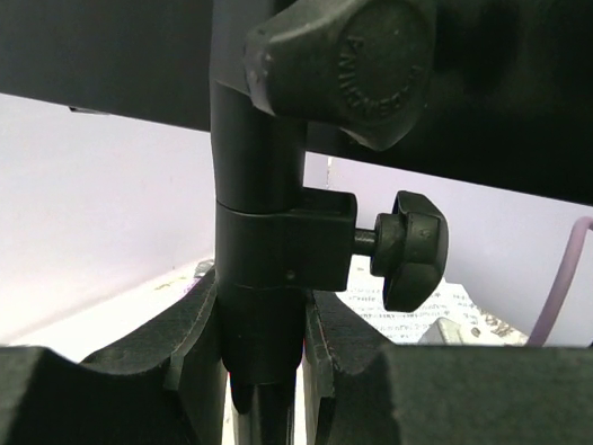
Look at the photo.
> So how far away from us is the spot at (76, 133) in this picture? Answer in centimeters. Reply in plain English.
54.3 cm, roughly.
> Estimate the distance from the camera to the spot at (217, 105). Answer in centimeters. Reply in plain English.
I'd estimate 8.9 cm.
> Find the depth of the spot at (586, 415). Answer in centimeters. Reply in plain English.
It's 3.1 cm away.
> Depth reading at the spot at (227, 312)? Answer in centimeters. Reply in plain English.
I'd estimate 10.8 cm.
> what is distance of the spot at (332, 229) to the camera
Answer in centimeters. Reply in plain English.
That's 9.7 cm.
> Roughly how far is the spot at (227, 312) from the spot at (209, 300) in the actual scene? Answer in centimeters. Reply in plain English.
roughly 0.5 cm
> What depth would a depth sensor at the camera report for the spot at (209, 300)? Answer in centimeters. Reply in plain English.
Depth: 10.8 cm.
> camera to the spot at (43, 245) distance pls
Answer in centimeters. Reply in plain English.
Roughly 57.4 cm from the viewpoint.
